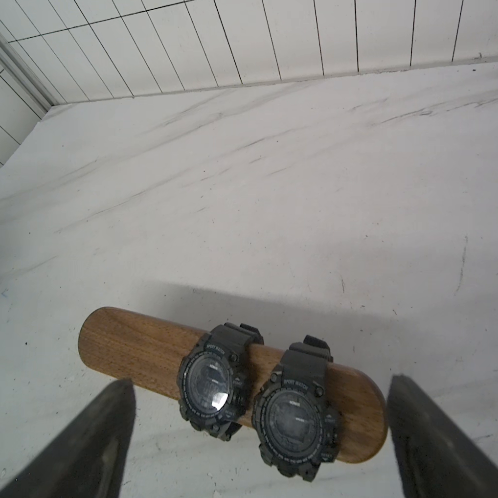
**If the brown wooden stand at x=132, y=346 were pushed to the left in the image, would it end up nearer the photo's centre?
[A] no
[B] yes**
A

**If I flick the brown wooden stand at x=132, y=346 sideways toward whichever left-or-right border of the image is closest, does it go right or left?
[A] right
[B] left**
B

